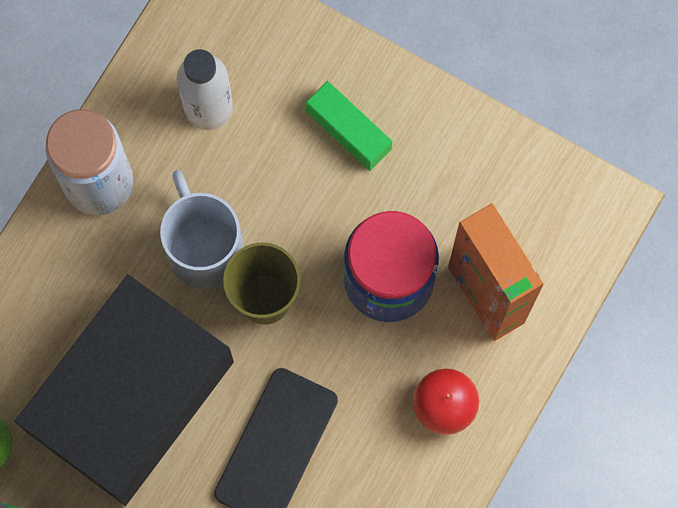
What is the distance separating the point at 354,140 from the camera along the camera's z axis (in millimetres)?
2042

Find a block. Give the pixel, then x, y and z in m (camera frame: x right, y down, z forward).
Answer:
(348, 125), at (0.009, -0.126, 2.045)

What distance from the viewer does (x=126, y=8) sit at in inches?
120.73

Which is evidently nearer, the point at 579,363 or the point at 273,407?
the point at 273,407

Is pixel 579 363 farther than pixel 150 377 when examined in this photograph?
Yes

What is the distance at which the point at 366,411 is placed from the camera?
6.626 feet

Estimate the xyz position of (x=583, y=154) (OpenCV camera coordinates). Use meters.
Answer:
(0.244, -0.099, 2.076)

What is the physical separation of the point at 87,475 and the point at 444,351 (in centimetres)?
37.0

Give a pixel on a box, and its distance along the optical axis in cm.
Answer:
(494,271), 185.1 cm

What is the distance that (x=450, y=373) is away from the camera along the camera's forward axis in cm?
197.8

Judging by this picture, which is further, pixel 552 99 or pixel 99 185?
pixel 552 99

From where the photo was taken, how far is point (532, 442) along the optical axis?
2929 mm

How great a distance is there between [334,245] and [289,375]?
138 mm

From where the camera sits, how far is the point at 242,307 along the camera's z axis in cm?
201.4

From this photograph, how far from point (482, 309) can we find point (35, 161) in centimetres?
118.4

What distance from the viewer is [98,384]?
1.940m

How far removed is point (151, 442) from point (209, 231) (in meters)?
0.239

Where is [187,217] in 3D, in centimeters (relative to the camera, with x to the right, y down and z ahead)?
(-14.9, -3.6, 203.8)

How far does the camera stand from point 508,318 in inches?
76.06
